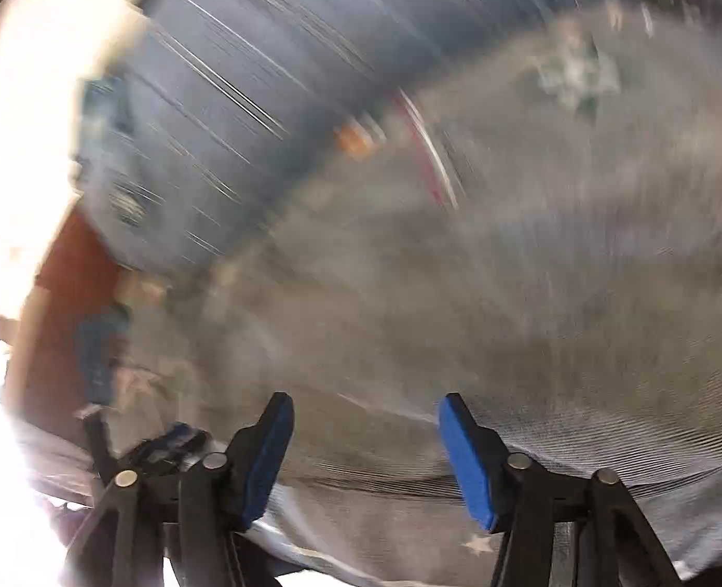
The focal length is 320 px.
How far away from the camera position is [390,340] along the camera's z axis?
191 mm

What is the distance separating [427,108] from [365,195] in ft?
0.319

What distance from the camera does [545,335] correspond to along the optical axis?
0.131 metres

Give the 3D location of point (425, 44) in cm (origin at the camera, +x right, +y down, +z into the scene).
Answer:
(6.8, -26.3, 25.7)

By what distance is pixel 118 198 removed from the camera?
0.488 m

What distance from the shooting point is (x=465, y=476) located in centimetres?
7.9

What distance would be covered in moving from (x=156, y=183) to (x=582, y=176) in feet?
1.916

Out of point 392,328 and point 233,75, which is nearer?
point 392,328

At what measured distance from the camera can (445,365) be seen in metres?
0.162

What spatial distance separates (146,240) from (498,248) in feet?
2.228

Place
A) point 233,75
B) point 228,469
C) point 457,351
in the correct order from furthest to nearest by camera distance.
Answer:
point 233,75 → point 457,351 → point 228,469

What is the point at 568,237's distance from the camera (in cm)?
13.3

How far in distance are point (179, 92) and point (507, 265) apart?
447 millimetres

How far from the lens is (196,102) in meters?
0.331

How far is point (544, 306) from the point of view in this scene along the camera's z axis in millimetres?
134

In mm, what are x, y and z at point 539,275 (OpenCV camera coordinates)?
(88, -10, 140)

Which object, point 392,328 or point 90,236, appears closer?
point 392,328

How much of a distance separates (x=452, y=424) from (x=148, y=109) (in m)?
0.534

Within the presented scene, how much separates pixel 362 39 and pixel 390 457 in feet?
1.233

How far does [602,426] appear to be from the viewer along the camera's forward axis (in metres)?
0.103

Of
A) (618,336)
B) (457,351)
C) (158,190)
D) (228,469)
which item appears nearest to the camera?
(228,469)

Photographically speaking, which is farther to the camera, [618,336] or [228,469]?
[618,336]

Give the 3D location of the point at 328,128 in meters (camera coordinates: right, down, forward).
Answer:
(-0.040, -0.206, 0.361)
